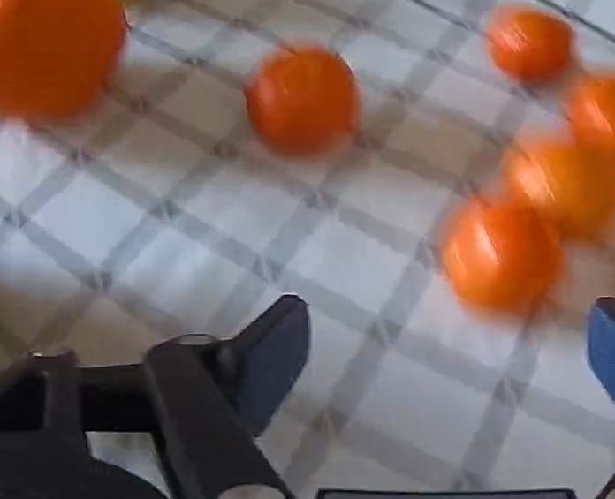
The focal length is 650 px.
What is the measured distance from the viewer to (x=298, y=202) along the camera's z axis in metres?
0.259

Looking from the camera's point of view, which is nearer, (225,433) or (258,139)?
(225,433)

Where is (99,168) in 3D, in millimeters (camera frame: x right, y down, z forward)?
(-87, -31, 264)

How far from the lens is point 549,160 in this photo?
226mm

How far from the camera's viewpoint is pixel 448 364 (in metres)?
0.221

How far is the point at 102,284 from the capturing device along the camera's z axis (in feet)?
0.762

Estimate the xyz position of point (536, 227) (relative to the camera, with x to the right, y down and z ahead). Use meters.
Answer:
(0.074, -0.006, 0.206)

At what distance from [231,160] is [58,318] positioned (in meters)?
0.098

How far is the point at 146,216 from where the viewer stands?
25.1 cm

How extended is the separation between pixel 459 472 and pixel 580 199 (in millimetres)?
105

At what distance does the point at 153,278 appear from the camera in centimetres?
23.5

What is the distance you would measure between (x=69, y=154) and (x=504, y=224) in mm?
179

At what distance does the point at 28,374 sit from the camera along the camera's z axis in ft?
0.283

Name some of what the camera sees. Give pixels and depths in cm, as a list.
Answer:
- small orange mandarins (501, 256): 20.6 cm

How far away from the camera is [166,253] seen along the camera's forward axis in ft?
0.794

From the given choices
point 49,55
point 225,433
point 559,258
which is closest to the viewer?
point 225,433

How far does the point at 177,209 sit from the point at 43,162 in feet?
0.215

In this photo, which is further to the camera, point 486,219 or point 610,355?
point 486,219
